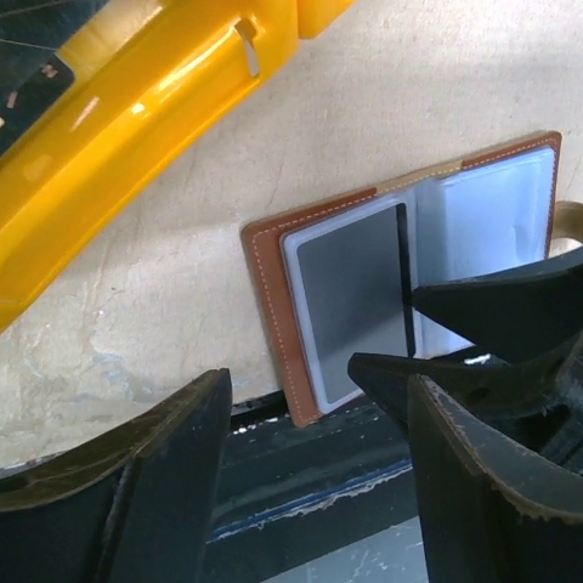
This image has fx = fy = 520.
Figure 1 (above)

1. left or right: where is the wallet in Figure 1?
Right
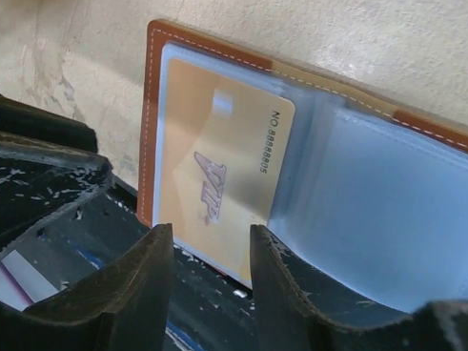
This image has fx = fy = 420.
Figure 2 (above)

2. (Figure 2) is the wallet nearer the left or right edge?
Right
